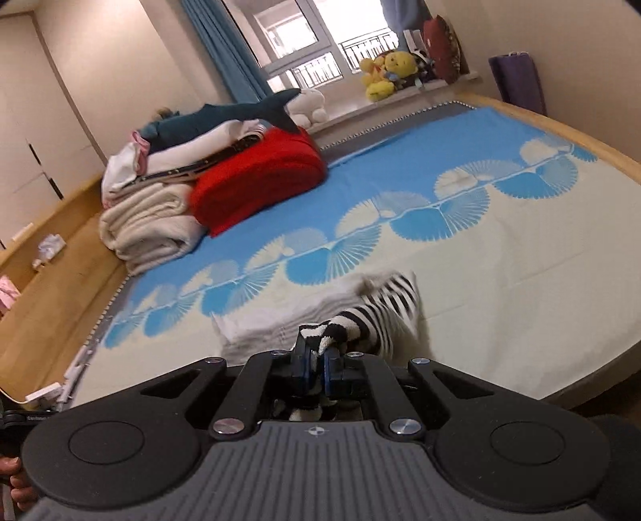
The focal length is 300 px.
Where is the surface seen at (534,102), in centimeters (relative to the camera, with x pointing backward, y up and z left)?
(-100.3, 81.0, -103.8)

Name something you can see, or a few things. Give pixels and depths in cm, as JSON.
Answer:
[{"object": "rolled cream blanket", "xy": [148, 229], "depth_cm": 125.1}, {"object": "folded red blanket", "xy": [257, 180], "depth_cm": 114.5}]

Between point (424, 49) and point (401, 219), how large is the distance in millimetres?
1357

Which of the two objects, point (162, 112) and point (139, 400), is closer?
point (139, 400)

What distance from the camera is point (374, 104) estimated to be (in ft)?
4.630

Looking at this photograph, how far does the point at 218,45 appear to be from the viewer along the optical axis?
1.640 metres

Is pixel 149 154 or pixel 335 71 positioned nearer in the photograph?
pixel 149 154

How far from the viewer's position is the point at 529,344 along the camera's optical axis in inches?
13.59

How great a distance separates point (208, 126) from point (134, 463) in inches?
57.05

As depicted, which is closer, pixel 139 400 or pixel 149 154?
pixel 139 400

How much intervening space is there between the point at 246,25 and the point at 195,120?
4.606ft

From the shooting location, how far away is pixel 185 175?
1233mm

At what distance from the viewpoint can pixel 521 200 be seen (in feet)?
1.858

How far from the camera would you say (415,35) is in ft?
4.744

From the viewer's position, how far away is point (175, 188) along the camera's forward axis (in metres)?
1.229

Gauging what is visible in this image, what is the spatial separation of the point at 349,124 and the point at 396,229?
103.0 cm

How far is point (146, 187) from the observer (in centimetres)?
123.1

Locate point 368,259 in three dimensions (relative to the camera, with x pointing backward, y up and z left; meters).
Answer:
(-0.682, 0.025, -0.112)
